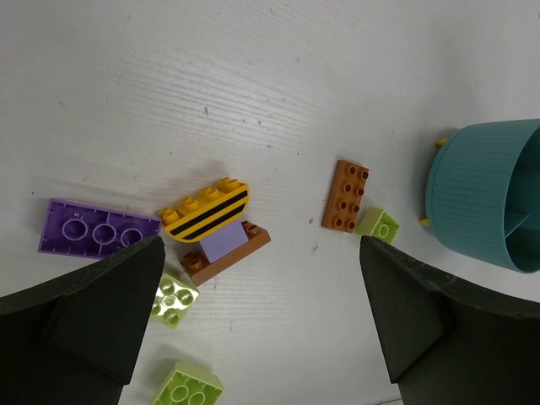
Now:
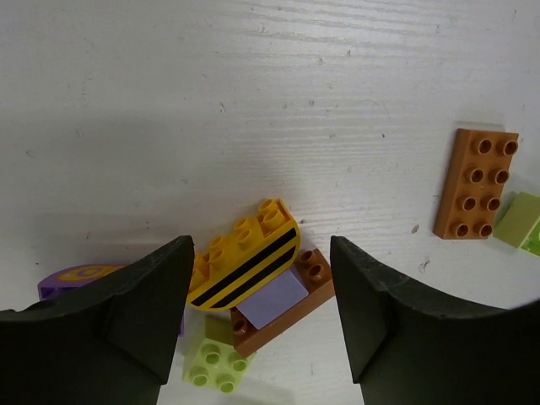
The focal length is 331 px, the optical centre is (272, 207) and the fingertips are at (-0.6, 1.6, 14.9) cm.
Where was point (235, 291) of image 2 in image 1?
[201, 229]
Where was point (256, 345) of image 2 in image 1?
[208, 276]
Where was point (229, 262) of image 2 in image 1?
[198, 208]
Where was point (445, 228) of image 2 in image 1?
[328, 220]
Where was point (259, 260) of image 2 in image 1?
[219, 209]
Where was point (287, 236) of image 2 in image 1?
[240, 196]
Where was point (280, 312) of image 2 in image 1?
[228, 251]
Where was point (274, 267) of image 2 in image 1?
[229, 215]
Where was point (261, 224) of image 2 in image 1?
[221, 189]
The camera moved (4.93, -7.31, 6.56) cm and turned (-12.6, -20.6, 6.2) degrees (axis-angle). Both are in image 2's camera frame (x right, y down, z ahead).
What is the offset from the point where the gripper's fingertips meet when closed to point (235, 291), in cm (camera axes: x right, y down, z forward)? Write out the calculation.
In image 1: (201, 229)
Lens distortion: small
With the camera's turn undone = (201, 229) rotated by (12.6, 20.6, -6.2) degrees = (320, 156)
Parallax in y = 156 - 291 = -135 px
Pixels from centre = 156 - 207 = -51 px
Depth = (focal length · move down - pixels from centre · move ahead) / parallax = (331 · (-7.31) - (-51) · 6.56) / (-135) = (-2419.61 - (-334.56)) / (-135) = -2085.05 / (-135) = 15.4 cm
Right of the camera = (x - centre x) · depth / focal length = (235 - 272) · 15.4 / 331 = -1.7 cm
Down from the camera = (y - centre y) · depth / focal length = (291 - 207) · 15.4 / 331 = 3.9 cm
From the fingertips = (right, down, depth) - fingertips = (-1.7, 3.9, 15.4) - (-0.6, 1.6, 14.9) = (-1.1, 2.3, 0.5) cm
Between the fingers? maybe
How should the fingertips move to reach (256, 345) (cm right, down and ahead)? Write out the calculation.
In image 1: (208, 276)
Lens distortion: small
With the camera's turn undone = (208, 276) rotated by (12.6, 20.6, -6.2) degrees = (332, 201)
Parallax in y = 201 - 345 = -144 px
Pixels from centre = 201 - 207 = -6 px
Depth = (focal length · move down - pixels from centre · move ahead) / parallax = (331 · (-7.31) - (-6) · 6.56) / (-144) = (-2419.61 - (-39.36)) / (-144) = -2380.25 / (-144) = 16.5 cm
Right of the camera = (x - centre x) · depth / focal length = (256 - 272) · 16.5 / 331 = -0.8 cm
Down from the camera = (y - centre y) · depth / focal length = (345 - 207) · 16.5 / 331 = 6.9 cm
From the fingertips = (right, down, depth) - fingertips = (-0.8, 6.9, 16.5) - (-0.6, 1.6, 14.9) = (-0.2, 5.3, 1.6) cm
Between the fingers? no
